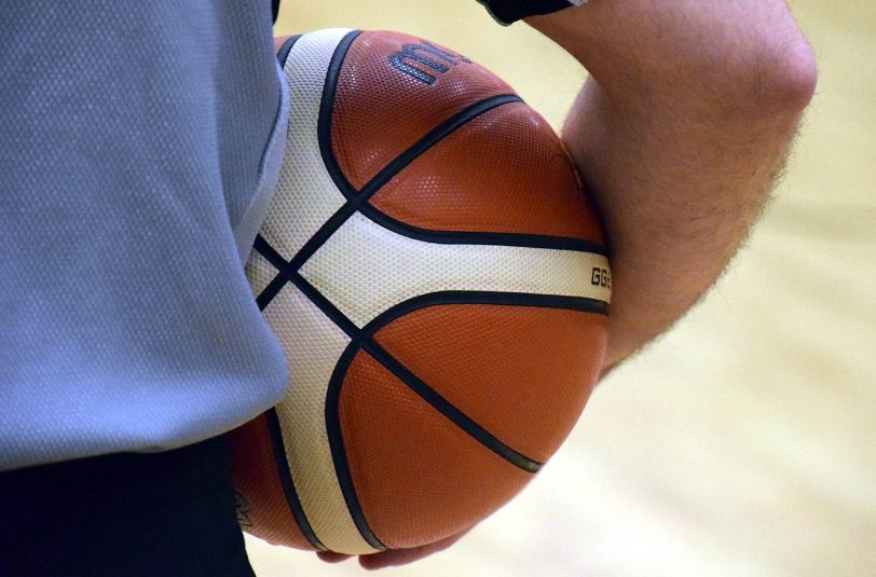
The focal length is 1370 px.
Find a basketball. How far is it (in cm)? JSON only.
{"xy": [416, 297], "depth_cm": 62.2}
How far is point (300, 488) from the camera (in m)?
0.654
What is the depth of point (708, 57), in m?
0.551
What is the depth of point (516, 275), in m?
0.635
